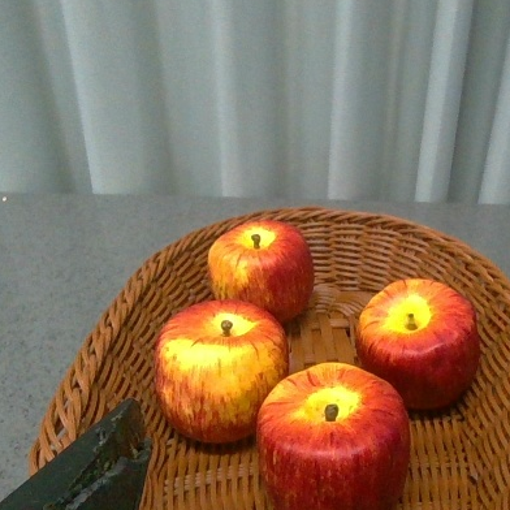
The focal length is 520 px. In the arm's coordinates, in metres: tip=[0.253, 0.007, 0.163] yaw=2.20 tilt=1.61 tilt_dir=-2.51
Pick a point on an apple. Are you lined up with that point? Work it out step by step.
Apple: pixel (332, 431)
Going straight down, the gripper lands: below the image
Error right in the image: about 0.004 m
Error up in the image: about 0.075 m
Image right, in the arm's axes = (cos(yaw), sin(yaw)) = (cos(2.20), sin(2.20)) = (-0.589, 0.808)
Image up, in the arm's axes = (-sin(yaw), cos(yaw)) = (-0.808, -0.589)
Move = error right * image right + error up * image up = 0.004 * (-0.589, 0.808) + 0.075 * (-0.808, -0.589) = (-0.063, -0.041) m
Goal = tip + move = (0.253, 0.007) + (-0.063, -0.041) = (0.190, -0.034) m
Distance to move = sqrt((-0.063)^2 + (-0.041)^2) = 0.075 m
Lined up (within 0.02 m)? 0.075 >= 0.02, so no
